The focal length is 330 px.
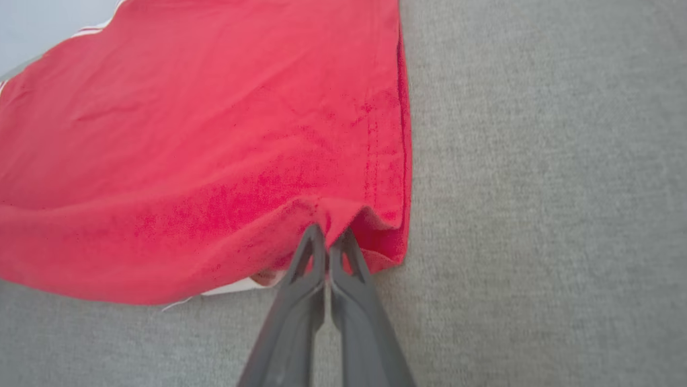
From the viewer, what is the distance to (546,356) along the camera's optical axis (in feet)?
0.335

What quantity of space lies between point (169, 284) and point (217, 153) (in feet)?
0.252

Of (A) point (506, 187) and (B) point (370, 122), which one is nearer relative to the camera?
(A) point (506, 187)

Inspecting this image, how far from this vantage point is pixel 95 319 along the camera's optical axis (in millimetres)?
163

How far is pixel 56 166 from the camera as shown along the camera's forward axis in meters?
0.243

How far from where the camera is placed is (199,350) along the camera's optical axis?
138 mm

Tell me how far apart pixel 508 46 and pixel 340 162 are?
10.3cm

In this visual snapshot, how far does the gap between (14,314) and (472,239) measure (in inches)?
10.48

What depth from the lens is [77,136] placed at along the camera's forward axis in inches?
10.05

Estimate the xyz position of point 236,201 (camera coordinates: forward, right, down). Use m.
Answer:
(0.162, -0.052, 0.004)

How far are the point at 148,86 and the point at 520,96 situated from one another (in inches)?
10.04

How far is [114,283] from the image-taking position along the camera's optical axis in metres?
0.163

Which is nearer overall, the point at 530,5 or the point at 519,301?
the point at 519,301

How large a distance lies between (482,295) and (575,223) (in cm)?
4.3

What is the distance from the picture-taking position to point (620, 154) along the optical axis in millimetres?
126

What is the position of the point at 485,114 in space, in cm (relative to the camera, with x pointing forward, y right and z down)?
(15.3, 6.4, -3.5)

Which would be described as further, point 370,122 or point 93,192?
point 93,192

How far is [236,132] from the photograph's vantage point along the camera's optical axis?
0.194 metres

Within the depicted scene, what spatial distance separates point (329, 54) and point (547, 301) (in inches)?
6.84

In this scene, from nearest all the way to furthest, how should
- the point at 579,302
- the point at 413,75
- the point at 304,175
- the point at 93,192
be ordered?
the point at 579,302
the point at 304,175
the point at 413,75
the point at 93,192

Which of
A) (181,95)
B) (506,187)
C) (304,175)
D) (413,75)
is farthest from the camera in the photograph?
(181,95)

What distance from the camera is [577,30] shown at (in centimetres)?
16.5

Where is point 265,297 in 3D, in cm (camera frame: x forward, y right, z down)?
(14.0, -3.4, 4.5)
